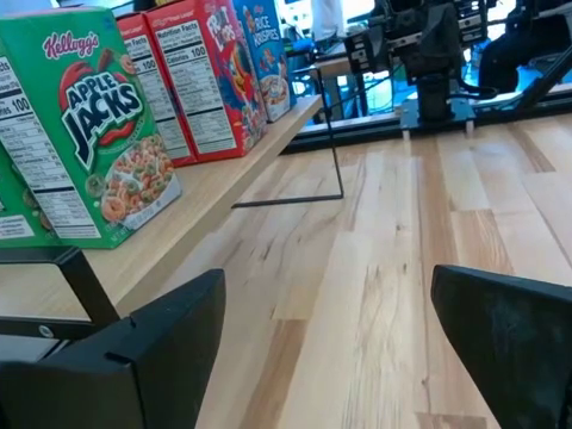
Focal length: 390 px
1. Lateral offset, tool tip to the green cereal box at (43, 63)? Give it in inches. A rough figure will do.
5 to the left
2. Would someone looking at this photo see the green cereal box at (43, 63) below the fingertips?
no
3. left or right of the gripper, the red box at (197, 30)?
left
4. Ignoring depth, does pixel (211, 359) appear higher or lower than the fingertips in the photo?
lower
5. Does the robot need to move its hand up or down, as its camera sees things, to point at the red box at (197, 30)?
up
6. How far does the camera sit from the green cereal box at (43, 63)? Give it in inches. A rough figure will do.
7
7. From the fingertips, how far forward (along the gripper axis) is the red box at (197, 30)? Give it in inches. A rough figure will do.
8
